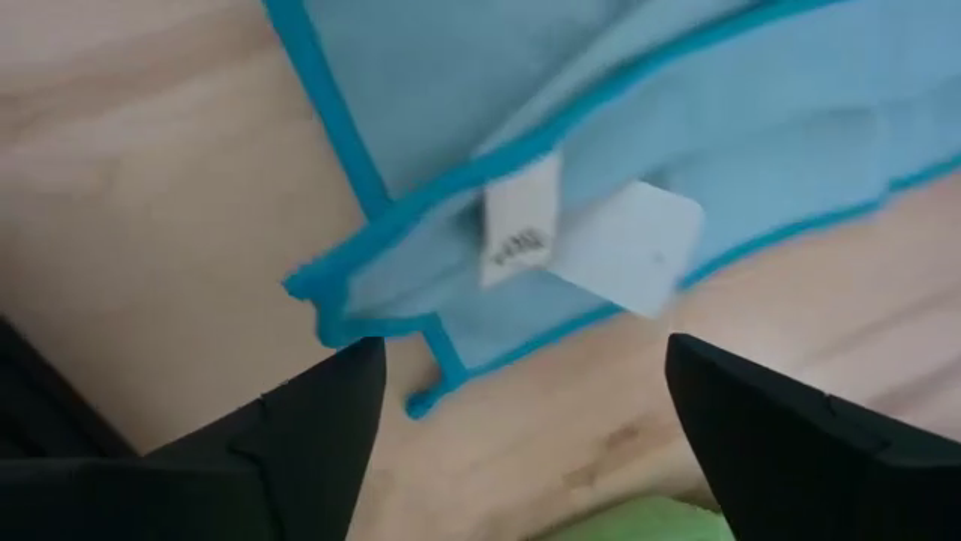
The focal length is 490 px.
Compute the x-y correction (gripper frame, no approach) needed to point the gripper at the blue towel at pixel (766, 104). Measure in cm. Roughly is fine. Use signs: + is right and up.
8, 5
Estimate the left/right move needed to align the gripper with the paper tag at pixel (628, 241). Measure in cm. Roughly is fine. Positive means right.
3
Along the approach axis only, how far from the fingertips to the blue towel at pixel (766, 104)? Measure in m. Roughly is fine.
0.07
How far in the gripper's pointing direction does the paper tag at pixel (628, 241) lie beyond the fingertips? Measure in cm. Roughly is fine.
4
